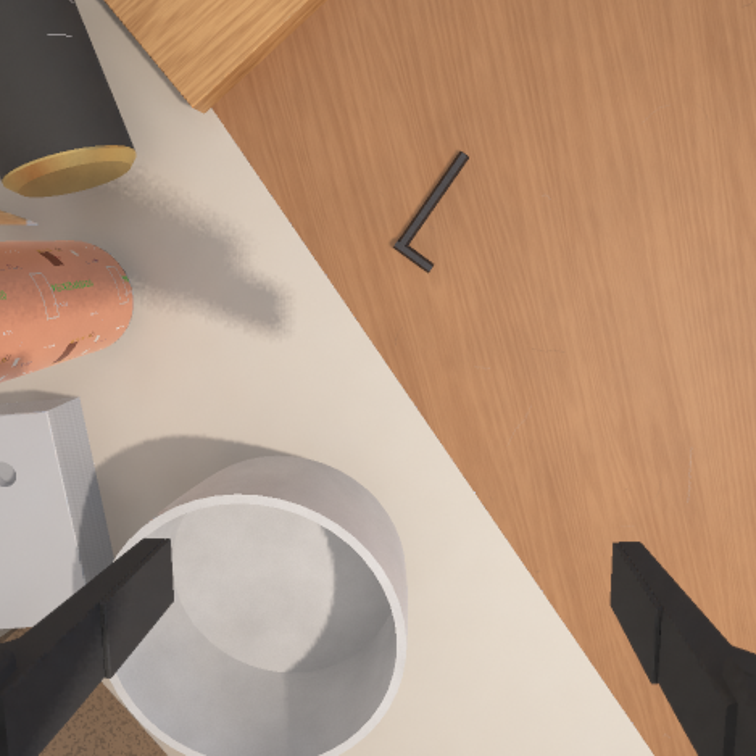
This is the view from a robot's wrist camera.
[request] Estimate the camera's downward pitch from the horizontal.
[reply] 76°.
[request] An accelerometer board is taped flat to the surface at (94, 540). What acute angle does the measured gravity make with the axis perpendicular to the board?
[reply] 90°.
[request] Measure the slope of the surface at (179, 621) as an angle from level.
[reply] 82°.
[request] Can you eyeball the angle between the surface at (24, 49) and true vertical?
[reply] 60°.
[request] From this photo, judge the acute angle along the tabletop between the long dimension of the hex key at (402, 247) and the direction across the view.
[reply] 55°.
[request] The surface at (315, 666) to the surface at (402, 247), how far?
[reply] 22.6 cm.
